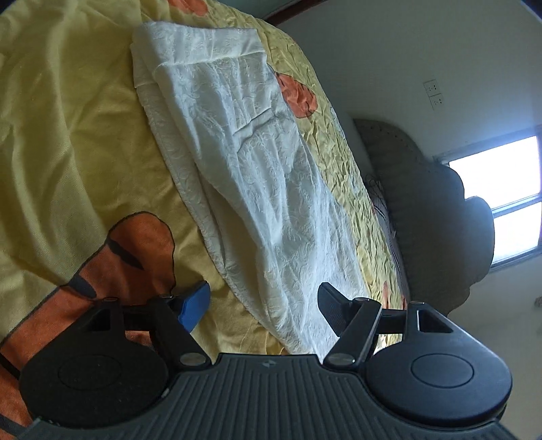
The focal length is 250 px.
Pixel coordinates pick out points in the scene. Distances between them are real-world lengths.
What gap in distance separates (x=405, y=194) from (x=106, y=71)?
64.73 inches

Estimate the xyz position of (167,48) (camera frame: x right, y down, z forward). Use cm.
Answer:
(-6.3, -11.3, 12.1)

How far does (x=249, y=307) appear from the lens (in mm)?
176

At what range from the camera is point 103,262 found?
9.5 centimetres

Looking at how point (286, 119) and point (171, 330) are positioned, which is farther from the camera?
point (286, 119)

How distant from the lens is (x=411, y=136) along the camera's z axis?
126.3 centimetres

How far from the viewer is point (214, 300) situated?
0.154 meters

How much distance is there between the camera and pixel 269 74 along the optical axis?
247 mm

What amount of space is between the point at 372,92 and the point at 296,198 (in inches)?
52.31

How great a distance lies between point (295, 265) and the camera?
24.0 centimetres

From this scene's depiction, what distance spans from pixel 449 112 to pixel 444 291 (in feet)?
4.623

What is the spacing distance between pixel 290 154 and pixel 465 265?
198.1cm

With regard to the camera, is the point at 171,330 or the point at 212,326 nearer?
the point at 171,330

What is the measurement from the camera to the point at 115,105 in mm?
114

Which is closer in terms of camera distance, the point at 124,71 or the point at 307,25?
the point at 124,71

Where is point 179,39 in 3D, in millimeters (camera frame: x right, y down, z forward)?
(-60, -129, 130)

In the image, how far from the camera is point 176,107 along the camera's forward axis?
0.129 m
